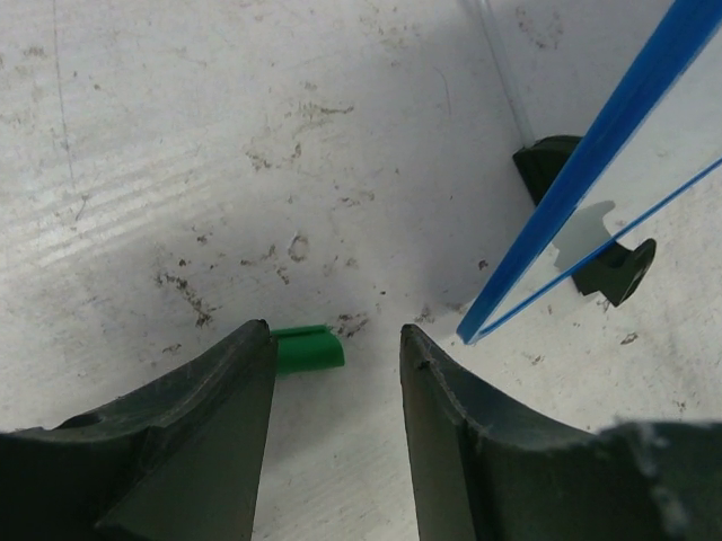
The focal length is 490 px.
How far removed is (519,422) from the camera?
0.246 ft

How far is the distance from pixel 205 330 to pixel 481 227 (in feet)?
0.368

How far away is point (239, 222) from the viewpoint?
0.159m

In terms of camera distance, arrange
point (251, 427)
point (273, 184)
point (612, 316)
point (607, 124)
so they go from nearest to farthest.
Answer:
point (607, 124) → point (251, 427) → point (273, 184) → point (612, 316)

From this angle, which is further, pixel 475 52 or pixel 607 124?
pixel 475 52

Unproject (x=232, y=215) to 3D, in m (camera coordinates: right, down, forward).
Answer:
(-0.042, -0.018, 0.158)

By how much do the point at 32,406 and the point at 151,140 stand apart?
8.5cm

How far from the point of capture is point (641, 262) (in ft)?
0.602

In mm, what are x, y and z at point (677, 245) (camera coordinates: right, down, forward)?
(157, -13, 244)

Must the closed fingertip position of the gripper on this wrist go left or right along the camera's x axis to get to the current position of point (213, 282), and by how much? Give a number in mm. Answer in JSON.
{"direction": "left", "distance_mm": 39}

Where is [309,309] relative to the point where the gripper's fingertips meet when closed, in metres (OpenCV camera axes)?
(-0.009, -0.005, 0.020)

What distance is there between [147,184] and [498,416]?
0.400 feet

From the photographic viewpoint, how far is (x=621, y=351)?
23.0 cm

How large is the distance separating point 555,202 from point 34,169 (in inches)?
5.40

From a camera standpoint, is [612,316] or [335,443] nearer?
[335,443]

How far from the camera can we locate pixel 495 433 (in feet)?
0.224

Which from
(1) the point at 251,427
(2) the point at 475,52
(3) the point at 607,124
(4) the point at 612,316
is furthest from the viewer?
(4) the point at 612,316

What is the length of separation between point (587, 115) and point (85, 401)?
225 millimetres

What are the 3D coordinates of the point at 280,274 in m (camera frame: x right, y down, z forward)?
(-0.027, 0.001, 0.165)

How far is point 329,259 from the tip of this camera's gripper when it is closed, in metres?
0.032

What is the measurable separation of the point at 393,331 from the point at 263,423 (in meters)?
0.067

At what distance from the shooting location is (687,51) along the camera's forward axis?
0.203 ft

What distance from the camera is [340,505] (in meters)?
0.176

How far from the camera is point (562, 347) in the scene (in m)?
0.215

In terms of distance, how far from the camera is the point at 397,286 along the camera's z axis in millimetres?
183

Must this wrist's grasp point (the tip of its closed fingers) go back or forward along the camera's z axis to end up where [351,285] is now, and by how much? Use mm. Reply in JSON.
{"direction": "forward", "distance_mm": 26}

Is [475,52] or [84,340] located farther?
[475,52]
